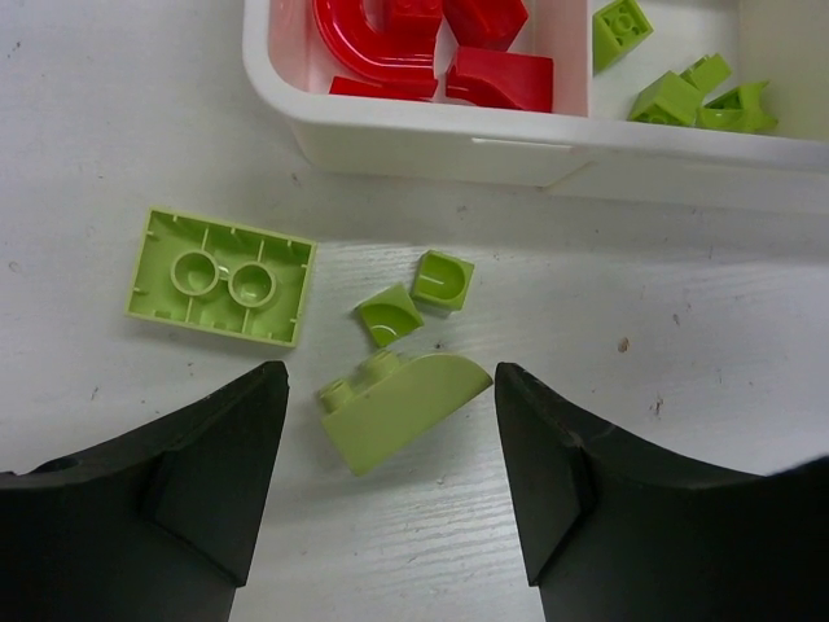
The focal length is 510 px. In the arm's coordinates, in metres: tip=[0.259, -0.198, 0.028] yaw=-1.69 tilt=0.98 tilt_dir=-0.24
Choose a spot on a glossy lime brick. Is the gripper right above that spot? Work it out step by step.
Glossy lime brick: at (228, 279)
Going straight down, the gripper lands at: (397, 373)
Offset right in the picture ≈ -0.047 m
Offset up in the picture ≈ 0.027 m
Picture right, in the arm's axes = (cos(yaw), sin(yaw)) = (cos(-1.69), sin(-1.69)) = (-0.119, -0.993)
Picture up, in the arm's axes = (-sin(yaw), cos(yaw)) = (0.993, -0.119)
Move = offset right × picture right + offset up × picture up = -0.047 × (-0.119, -0.993) + 0.027 × (0.993, -0.119) = (0.032, 0.043) m
New position = tip + move = (0.259, -0.198) + (0.032, 0.043) = (0.291, -0.155) m
Length of the move = √(0.032² + 0.043²) = 0.054 m
Lined up (within 0.02 m)? 0.054 ≥ 0.02, so no
